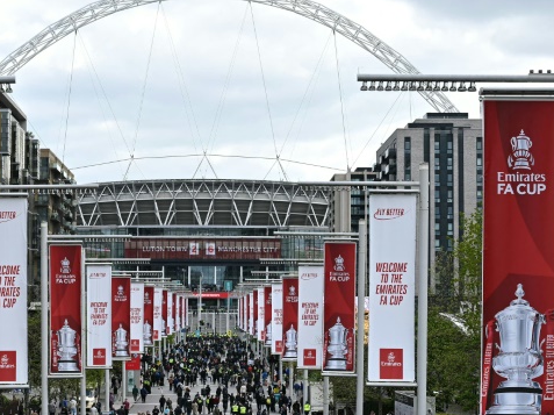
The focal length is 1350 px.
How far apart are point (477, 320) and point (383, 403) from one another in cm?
1736

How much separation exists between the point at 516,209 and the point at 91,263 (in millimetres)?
38576

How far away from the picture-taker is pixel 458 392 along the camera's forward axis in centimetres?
6041

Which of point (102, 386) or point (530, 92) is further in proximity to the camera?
point (102, 386)

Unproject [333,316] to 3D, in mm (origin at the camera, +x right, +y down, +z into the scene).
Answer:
(1832, 3531, 43763)

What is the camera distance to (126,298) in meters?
63.1

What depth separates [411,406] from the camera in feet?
144

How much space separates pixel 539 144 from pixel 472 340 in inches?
1586

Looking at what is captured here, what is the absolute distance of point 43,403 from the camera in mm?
46367

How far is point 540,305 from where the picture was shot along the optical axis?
20.1 m

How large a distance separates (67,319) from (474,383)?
23122 mm

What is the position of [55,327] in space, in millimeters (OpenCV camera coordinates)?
(-7136, 3850, 42990)

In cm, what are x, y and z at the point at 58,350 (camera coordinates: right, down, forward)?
(-701, 459, 4288)

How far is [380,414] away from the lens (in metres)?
61.1

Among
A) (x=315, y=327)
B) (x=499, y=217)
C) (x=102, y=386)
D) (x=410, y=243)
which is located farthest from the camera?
(x=102, y=386)

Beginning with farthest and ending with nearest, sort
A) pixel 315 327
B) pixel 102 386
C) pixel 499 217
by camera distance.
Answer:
1. pixel 102 386
2. pixel 315 327
3. pixel 499 217

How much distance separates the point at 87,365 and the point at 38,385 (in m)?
17.6

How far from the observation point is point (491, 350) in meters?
20.2

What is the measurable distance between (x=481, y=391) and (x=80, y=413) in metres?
50.1

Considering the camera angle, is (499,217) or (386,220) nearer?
(499,217)

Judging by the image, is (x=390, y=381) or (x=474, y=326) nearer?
(x=390, y=381)

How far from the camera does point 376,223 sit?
34.1m

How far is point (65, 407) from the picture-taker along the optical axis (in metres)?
72.5
